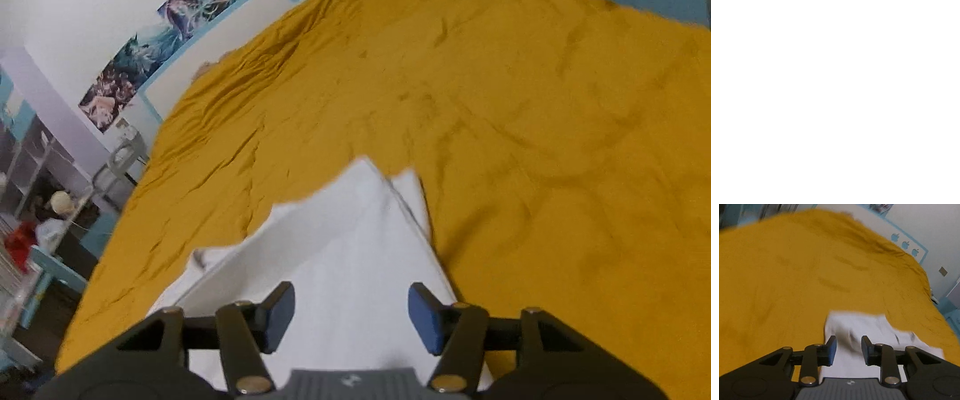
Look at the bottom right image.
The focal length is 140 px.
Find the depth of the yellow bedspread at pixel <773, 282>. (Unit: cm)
37.7
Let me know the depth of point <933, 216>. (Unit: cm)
136.4
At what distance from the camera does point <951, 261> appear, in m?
1.646
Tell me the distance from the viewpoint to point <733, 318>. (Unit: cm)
23.4
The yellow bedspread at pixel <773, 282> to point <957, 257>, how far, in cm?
242.6
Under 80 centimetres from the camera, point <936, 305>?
no
